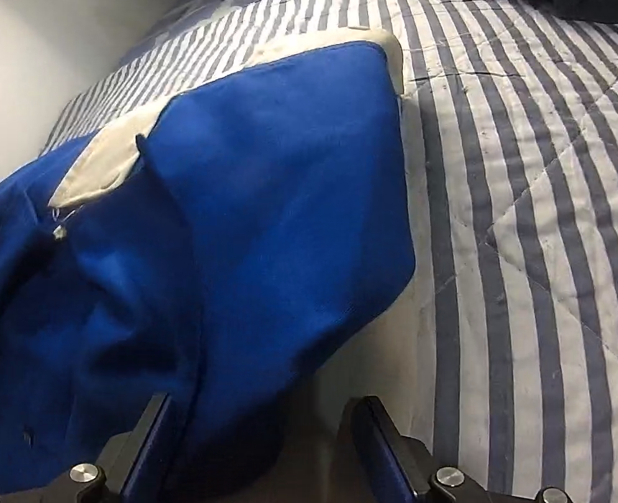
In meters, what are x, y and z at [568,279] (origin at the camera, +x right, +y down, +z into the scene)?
(0.112, 0.008, 0.137)

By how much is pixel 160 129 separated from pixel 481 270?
17.1 centimetres

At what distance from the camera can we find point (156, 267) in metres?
0.142

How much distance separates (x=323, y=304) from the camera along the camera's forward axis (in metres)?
0.117

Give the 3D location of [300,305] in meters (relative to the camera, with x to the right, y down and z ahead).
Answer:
(-0.003, 0.017, 0.120)

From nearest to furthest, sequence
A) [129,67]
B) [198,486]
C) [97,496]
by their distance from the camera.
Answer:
1. [97,496]
2. [198,486]
3. [129,67]

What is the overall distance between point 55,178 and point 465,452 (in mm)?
260

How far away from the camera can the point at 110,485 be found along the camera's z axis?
0.064m

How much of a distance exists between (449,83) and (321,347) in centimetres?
20.1

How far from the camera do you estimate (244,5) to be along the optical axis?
0.524 meters

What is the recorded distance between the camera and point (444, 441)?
12.5cm

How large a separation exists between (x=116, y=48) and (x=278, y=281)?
0.872 m

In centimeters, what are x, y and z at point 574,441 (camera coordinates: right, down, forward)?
(10.2, 6.4, 10.5)

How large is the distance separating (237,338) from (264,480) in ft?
0.166

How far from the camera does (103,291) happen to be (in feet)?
0.468

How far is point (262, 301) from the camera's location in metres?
0.126

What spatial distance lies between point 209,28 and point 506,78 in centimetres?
44.0

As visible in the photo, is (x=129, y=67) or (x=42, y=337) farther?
(x=129, y=67)

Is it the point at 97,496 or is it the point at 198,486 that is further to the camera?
the point at 198,486

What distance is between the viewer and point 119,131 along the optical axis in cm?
21.6

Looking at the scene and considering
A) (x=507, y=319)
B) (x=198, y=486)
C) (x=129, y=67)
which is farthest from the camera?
(x=129, y=67)

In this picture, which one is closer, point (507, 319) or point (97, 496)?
point (97, 496)

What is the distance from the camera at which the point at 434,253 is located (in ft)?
0.554
